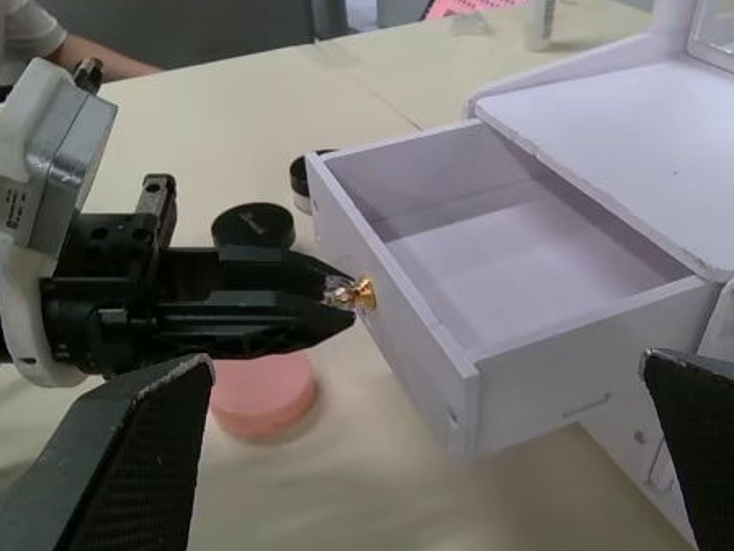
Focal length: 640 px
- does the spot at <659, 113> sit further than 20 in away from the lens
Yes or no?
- No.
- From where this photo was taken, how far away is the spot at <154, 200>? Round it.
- I'd estimate 26 cm.
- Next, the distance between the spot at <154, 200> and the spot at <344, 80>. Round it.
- That's roughly 47 cm.
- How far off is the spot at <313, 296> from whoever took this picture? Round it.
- The depth is 25 cm.
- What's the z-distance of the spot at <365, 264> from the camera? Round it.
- 24 cm or so.
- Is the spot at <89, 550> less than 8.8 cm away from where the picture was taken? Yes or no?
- Yes.
